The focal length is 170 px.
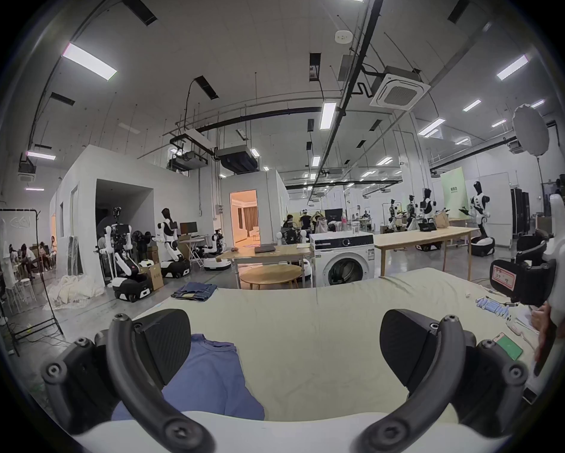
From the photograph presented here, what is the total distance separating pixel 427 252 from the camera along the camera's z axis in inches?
121.14

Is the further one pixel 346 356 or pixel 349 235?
pixel 349 235

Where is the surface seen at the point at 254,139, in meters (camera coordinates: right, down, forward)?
(-1.332, -4.182, 7.422)

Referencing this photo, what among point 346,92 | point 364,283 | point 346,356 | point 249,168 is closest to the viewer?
point 346,356

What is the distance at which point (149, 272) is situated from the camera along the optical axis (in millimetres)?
2285

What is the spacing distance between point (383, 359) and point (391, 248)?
127.0 centimetres

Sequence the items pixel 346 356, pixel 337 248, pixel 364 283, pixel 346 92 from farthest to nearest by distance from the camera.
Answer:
pixel 346 92 → pixel 337 248 → pixel 364 283 → pixel 346 356

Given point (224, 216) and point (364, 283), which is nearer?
point (364, 283)

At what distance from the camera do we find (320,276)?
1513 mm

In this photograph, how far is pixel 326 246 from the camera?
1485mm

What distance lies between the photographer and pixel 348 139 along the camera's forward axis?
7787 mm

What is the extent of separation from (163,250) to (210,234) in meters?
1.967

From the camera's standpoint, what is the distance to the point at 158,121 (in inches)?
174.24

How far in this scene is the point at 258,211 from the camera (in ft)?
21.341

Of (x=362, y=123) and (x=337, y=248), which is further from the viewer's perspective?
(x=362, y=123)

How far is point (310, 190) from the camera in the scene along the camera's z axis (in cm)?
812.5

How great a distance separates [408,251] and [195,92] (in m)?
7.644

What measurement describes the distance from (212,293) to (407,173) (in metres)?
7.240

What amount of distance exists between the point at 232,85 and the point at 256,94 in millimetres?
796

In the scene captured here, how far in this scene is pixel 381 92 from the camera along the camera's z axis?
2162 millimetres

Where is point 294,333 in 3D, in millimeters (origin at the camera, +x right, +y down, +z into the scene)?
(47, 434, 603)

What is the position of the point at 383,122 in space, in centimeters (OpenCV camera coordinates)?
(460.2, -473.1, 593.1)

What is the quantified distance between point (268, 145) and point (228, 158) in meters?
3.670
